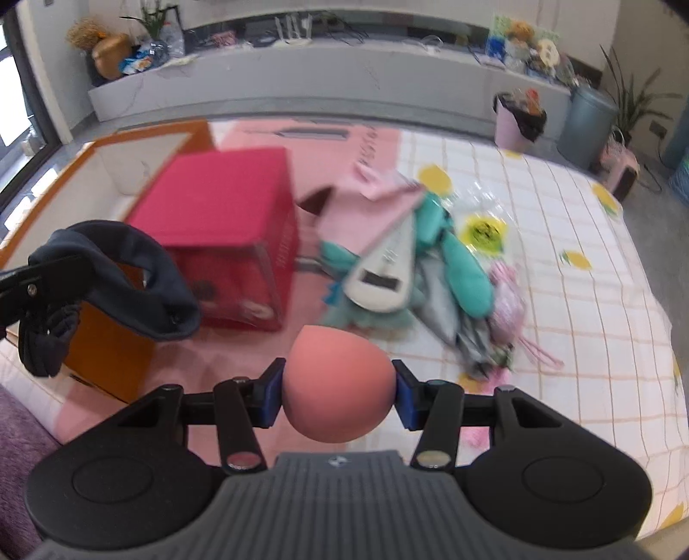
<question>How much is the distance from pixel (89, 317) to pixel (137, 240)?
[a] 13.8 in
[b] 3.1 in
[c] 6.6 in
[d] 28.9 in</question>
<answer>[b]</answer>
<question>How much is the distance from pixel (541, 151) to pixel (471, 152)?
[a] 69.6 in
[b] 166.0 in
[c] 107.4 in
[d] 45.0 in</question>
<answer>[d]</answer>
<question>How much is the distance from pixel (77, 421) to pixel (305, 41)?
[a] 102.6 in
[b] 67.6 in</question>
<answer>[b]</answer>
<question>please estimate depth for pixel (77, 421)
[a] 14.0 in
[b] 5.7 in
[c] 8.9 in
[d] 22.0 in</question>
<answer>[c]</answer>
<question>How far off is pixel (471, 152) from whoever took this picture?
[a] 57.7 in
[b] 31.6 in
[c] 9.5 in
[d] 17.3 in</question>
<answer>[d]</answer>
